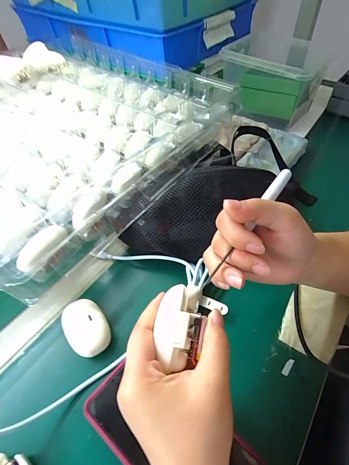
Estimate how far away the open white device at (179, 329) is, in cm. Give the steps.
Opposite edges: (184, 285), (168, 374)
Actual span: about 7.1 cm
Span in the image = sqrt((184 - 168)^2 + (374 - 285)^2) = 90 px
Focal length: about 250 px
Depth = focal length * actual span / span in the image = 250 * 7.1 / 90 = 19.7 cm
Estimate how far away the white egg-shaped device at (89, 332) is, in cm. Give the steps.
Opposite edges: (72, 302), (100, 354)
Actual span: about 6.8 cm
Span in the image = sqrt((100 - 72)^2 + (354 - 302)^2) = 59 px
Depth = focal length * actual span / span in the image = 250 * 6.8 / 59 = 28.8 cm
